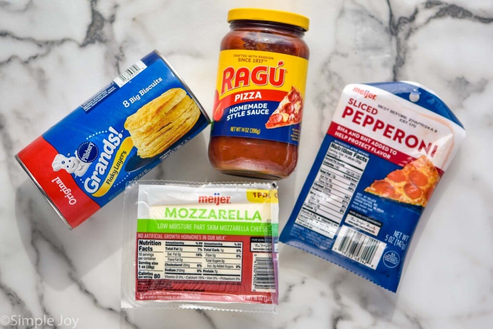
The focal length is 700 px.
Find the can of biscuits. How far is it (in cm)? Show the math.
Pixel: (113, 139)
Endpoints: (42, 192), (185, 84)
Span in pixels = √((185 - 42)² + (192 - 84)²) = 179 px
True span ≈ 15.3 cm
Depth = focal length · true span / span in pixels = 700 · 15.3 / 179 = 59.8 cm
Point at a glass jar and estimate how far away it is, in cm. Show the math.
Pixel: (260, 94)
Endpoints: (250, 176), (269, 9)
Span in pixels = √((269 - 250)² + (176 - 9)²) = 168 px
True span ≈ 14.4 cm
Depth = focal length · true span / span in pixels = 700 · 14.4 / 168 = 60.0 cm
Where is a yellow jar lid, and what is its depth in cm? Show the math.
Pixel: (268, 17)
Endpoints: (227, 12), (308, 20)
Span in pixels = √((308 - 227)² + (20 - 12)²) = 81 px
True span ≈ 6.9 cm
Depth = focal length · true span / span in pixels = 700 · 6.9 / 81 = 59.6 cm
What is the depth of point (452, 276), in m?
0.681
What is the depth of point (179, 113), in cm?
60.2
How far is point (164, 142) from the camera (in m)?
0.610
